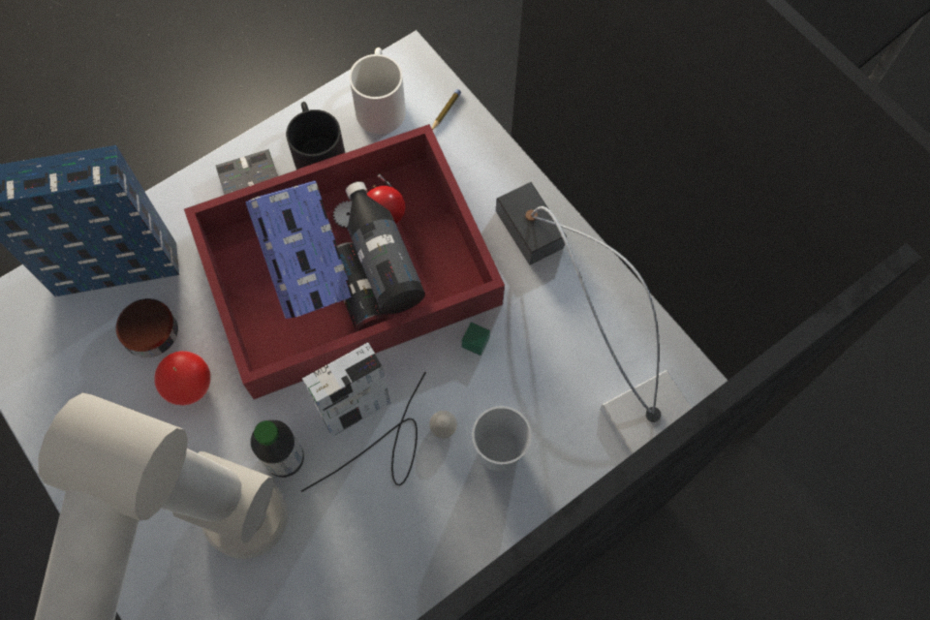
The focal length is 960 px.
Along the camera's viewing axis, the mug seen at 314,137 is 5 feet out.
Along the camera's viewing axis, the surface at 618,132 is 6 feet out.
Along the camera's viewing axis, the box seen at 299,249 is 5 feet out.
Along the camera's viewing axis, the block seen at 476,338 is 5 feet out.
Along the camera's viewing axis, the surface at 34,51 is 8 feet out.
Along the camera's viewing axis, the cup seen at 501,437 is 5 feet out.
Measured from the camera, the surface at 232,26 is 8 feet away.
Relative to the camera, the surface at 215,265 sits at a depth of 5 feet.
